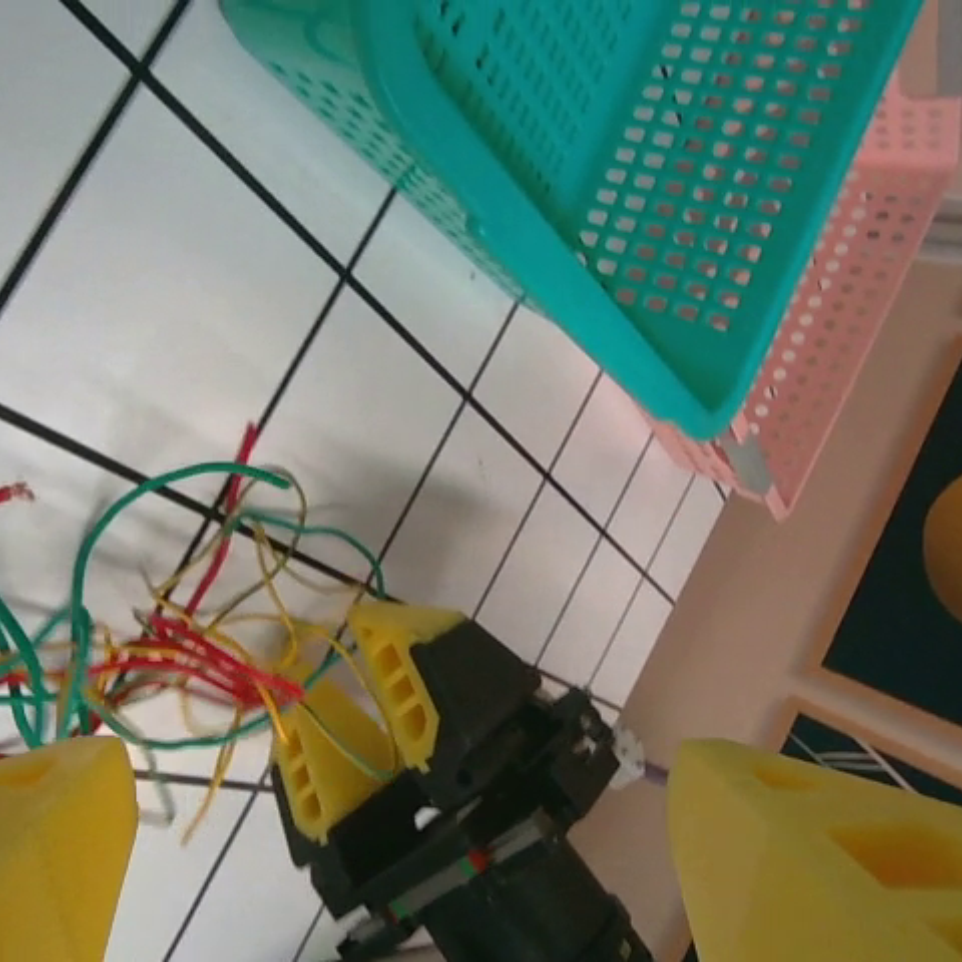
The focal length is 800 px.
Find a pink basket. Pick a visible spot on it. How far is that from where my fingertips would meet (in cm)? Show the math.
Where the fingertips would meet: pixel (401, 774), depth ≈ 9.4 cm
Pink basket: pixel (902, 169), depth ≈ 56.1 cm
Ahead = object depth - fingertip depth = 56.1 - 9.4 = 46.7 cm
Right of the fingertips ≈ 36.6 cm
Down from the fingertips ≈ -26.0 cm
Distance = sqrt(ahead^2 + right^2 + down^2) = sqrt(46.7^2 + 36.6^2 + (-26.0)^2) = 64.8 cm
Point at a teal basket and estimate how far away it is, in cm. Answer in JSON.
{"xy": [636, 161], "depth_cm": 35.8}
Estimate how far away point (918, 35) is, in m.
0.469
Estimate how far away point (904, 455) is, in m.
0.675
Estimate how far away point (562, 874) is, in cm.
24.9
